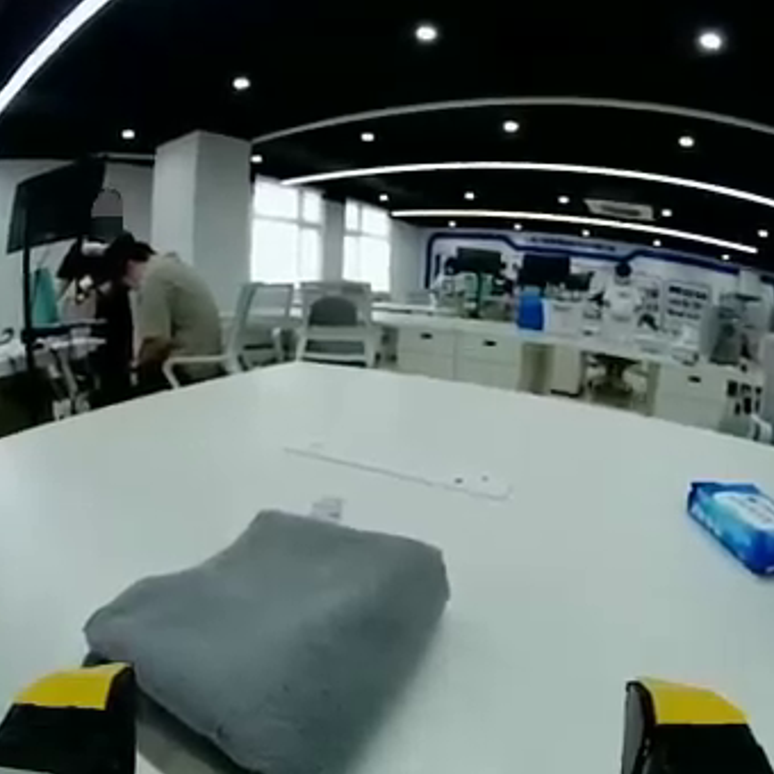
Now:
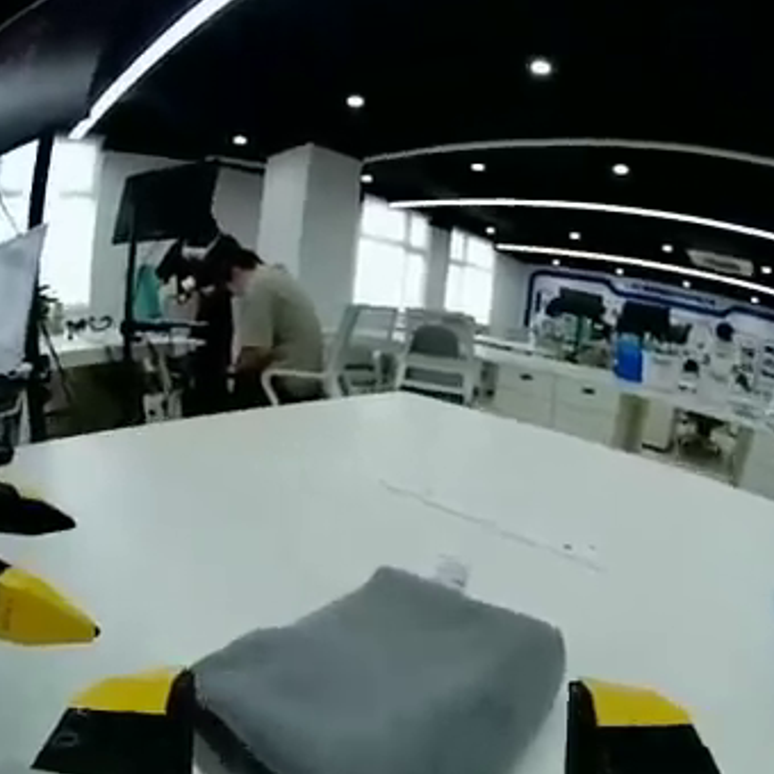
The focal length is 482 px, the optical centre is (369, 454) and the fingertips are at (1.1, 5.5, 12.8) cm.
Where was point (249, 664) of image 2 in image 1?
[138, 610]
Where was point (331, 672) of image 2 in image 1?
[216, 607]
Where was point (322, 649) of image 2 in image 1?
[208, 588]
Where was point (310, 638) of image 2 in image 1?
[197, 580]
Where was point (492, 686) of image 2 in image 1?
[375, 605]
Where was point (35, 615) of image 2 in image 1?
out of view
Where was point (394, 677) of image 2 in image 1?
[277, 605]
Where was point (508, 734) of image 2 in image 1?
[394, 651]
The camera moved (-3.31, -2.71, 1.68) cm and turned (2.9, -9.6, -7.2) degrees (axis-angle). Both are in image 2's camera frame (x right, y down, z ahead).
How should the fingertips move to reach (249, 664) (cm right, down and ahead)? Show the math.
Same point in image 1: (138, 610)
Lens distortion: too large to triangulate
Depth by eye ≈ 23.6 cm
Right of the camera ≈ -6.5 cm
Down from the camera ≈ 11.3 cm
Offset = (right, down, depth) - fingertips = (-6.5, 11.3, 23.6) - (1.1, 5.5, 12.8) = (-7.6, 5.8, 10.8) cm
Between the fingers? no
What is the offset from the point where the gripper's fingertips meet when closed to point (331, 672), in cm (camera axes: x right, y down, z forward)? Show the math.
Same point in image 1: (216, 607)
Lens distortion: too large to triangulate
Depth by eye ≈ 23.8 cm
Right of the camera ≈ -2.0 cm
Down from the camera ≈ 11.7 cm
Offset = (right, down, depth) - fingertips = (-2.0, 11.7, 23.8) - (1.1, 5.5, 12.8) = (-3.1, 6.2, 11.0) cm
Between the fingers? no
